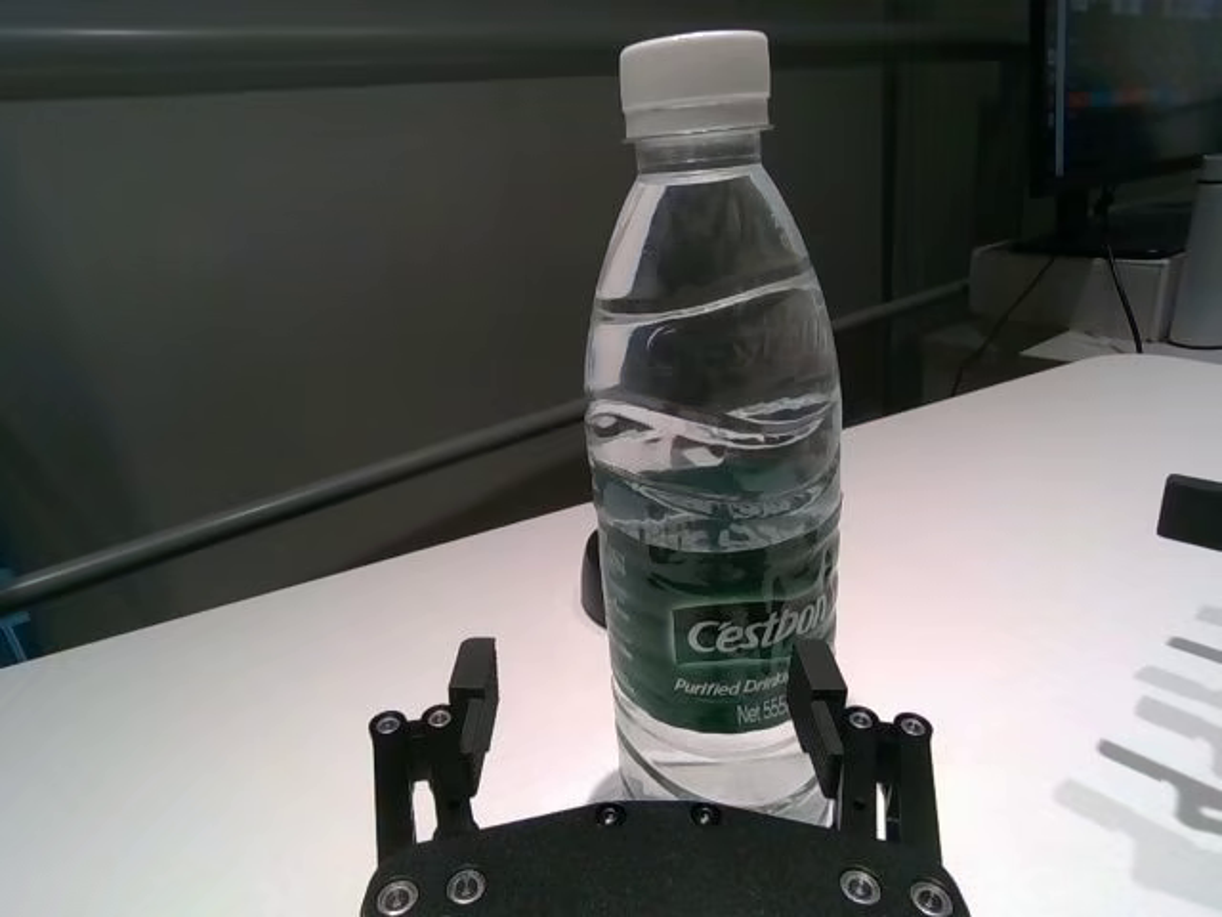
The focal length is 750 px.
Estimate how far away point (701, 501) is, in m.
0.17
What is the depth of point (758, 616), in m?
0.18
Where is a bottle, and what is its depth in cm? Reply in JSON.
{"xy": [718, 442], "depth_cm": 16.5}
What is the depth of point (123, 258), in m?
0.70
